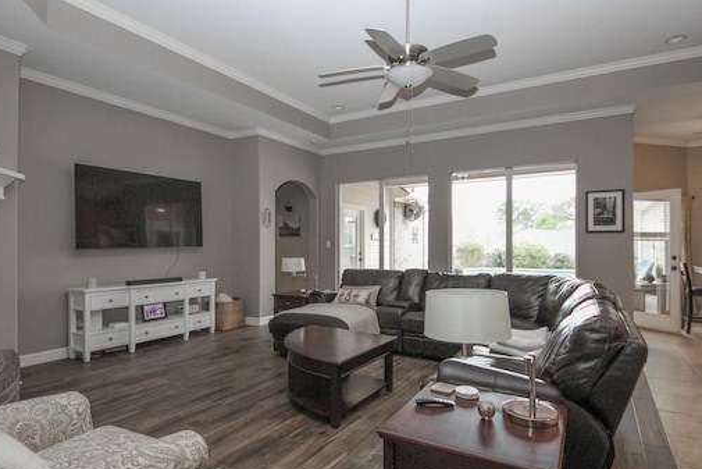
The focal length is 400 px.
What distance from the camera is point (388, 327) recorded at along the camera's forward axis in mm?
4703

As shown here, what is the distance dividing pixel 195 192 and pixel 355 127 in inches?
103

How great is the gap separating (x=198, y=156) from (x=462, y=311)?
17.6 ft

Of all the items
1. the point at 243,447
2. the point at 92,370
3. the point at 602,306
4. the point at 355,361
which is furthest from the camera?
the point at 92,370

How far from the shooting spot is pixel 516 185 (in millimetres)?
5804

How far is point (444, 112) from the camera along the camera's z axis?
5.61m

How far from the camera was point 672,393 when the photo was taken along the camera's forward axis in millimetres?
3392

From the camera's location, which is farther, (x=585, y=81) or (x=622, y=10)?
(x=585, y=81)

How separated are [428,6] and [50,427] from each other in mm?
3796

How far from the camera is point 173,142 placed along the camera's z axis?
5.60m

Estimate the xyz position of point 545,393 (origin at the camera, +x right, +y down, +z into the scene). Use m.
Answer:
(0.90, 0.73, 1.82)

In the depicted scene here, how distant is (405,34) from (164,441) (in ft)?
12.8

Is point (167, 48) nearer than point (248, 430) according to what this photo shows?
No

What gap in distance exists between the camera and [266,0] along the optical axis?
339 centimetres

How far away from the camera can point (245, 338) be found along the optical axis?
5.29 metres

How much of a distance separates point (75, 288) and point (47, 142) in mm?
1596

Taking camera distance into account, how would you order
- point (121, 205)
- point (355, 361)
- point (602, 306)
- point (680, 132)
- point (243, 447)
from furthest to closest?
1. point (680, 132)
2. point (121, 205)
3. point (355, 361)
4. point (243, 447)
5. point (602, 306)

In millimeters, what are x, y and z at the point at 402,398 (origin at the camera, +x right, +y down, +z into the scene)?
(424, 1348, 3260)

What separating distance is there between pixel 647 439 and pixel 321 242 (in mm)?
5429

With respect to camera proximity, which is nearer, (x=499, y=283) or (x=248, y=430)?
(x=248, y=430)

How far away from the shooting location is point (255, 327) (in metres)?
5.98

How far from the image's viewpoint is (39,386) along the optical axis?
3543mm

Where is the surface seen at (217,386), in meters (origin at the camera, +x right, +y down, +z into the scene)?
(-1.18, 1.34, 3.55)
